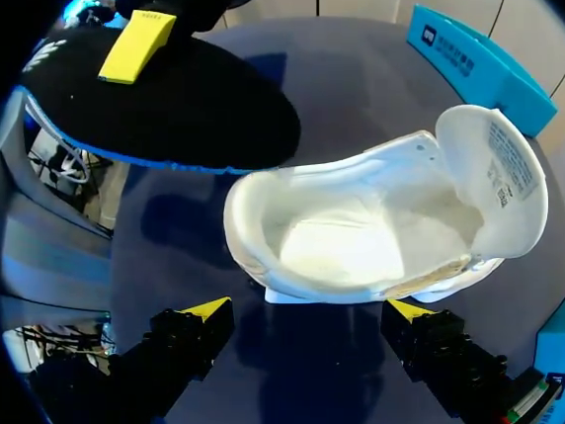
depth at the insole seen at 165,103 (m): 0.07
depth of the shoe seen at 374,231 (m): 0.17
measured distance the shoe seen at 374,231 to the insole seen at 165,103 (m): 0.17
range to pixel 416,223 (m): 0.15
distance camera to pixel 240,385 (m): 0.15
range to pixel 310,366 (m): 0.15
